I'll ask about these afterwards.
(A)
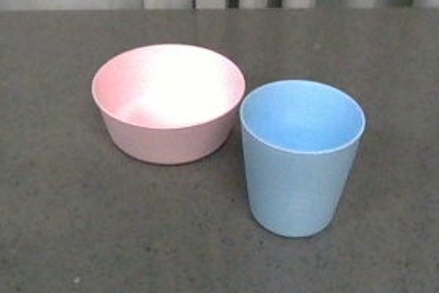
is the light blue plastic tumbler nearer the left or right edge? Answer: Right
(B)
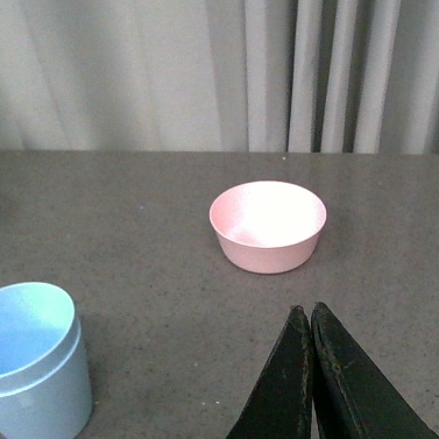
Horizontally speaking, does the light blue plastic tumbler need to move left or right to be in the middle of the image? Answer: Right
